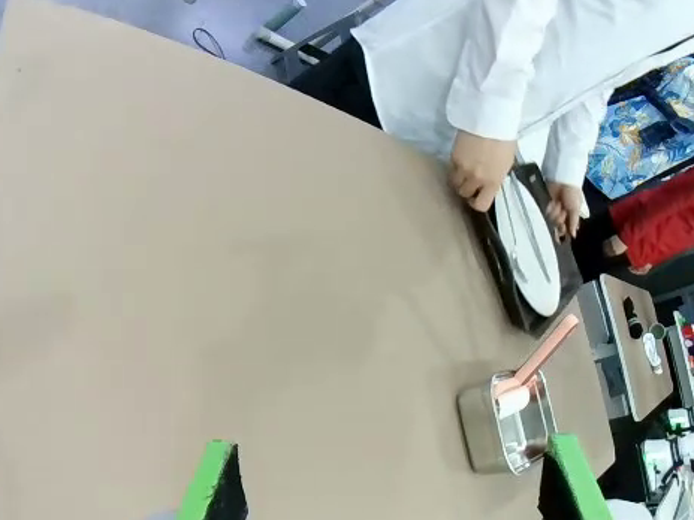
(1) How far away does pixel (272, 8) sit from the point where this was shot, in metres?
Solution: The camera is 2.134 metres from pixel (272, 8).
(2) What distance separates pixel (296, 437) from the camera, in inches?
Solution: Approximately 17.0 inches.
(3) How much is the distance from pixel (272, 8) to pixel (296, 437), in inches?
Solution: approx 83.2 inches
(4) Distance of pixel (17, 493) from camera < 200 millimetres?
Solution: nope
